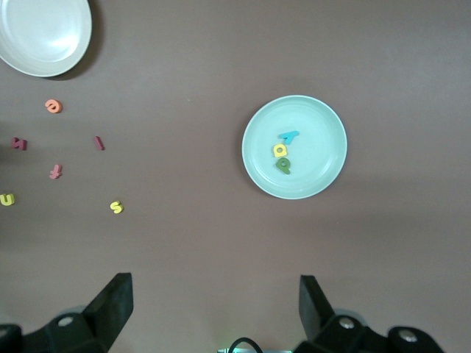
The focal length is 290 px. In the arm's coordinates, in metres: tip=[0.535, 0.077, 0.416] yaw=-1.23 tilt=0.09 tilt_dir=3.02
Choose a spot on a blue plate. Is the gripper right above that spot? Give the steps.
Blue plate: pixel (316, 151)
Where the gripper would land: (238, 165)
Offset right in the picture ~ 0.155 m
Offset up in the picture ~ 0.029 m
Picture right, in the arm's axes = (cos(yaw), sin(yaw)) = (cos(-1.23), sin(-1.23)) = (0.334, -0.942)
Picture up, in the arm's axes = (-sin(yaw), cos(yaw)) = (0.942, 0.334)
Move = offset right * picture right + offset up * picture up = 0.155 * (0.334, -0.942) + 0.029 * (0.942, 0.334) = (0.079, -0.136) m
Target = tip + move = (0.535, 0.077) + (0.079, -0.136) = (0.614, -0.059) m
Length of the move = sqrt(0.079**2 + (-0.136)**2) = 0.157 m
Lined up (within 0.02 m)? 0.157 >= 0.02, so no
